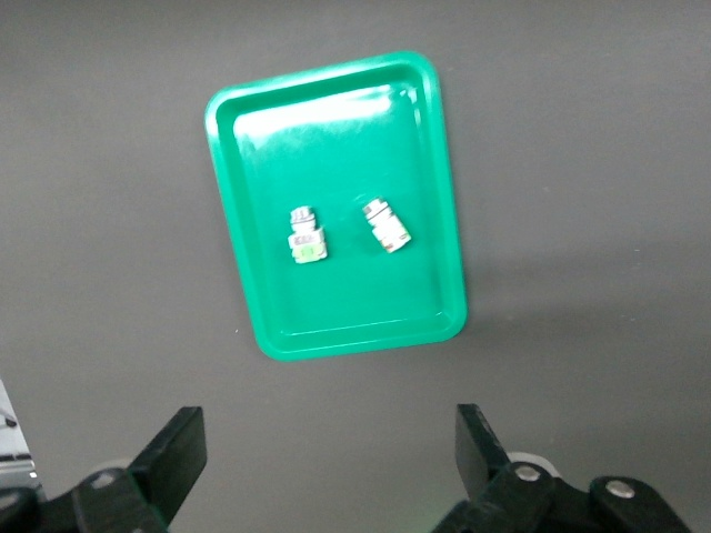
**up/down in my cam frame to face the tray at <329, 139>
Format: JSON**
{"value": "up"}

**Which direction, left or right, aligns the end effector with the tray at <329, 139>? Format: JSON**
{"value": "left"}

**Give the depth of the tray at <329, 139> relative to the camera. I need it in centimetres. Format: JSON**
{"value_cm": 50.6}

